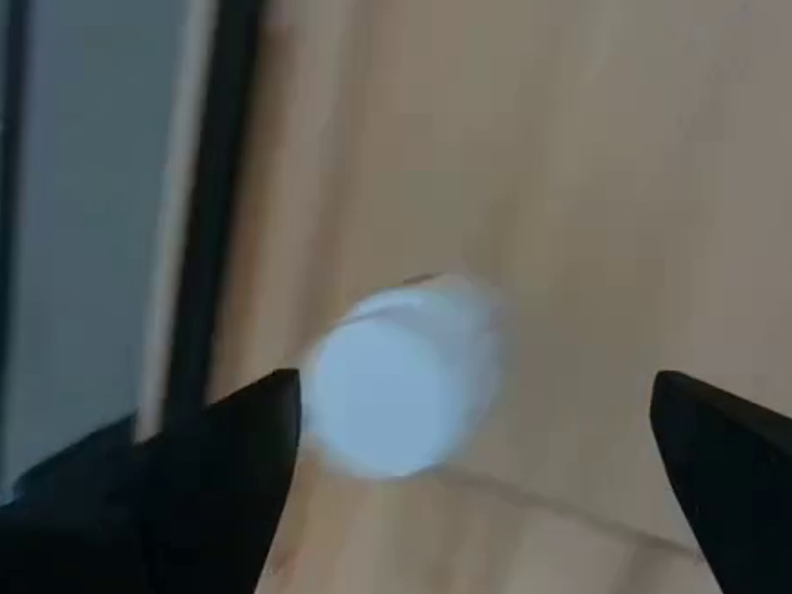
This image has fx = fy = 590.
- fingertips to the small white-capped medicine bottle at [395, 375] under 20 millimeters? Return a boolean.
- False
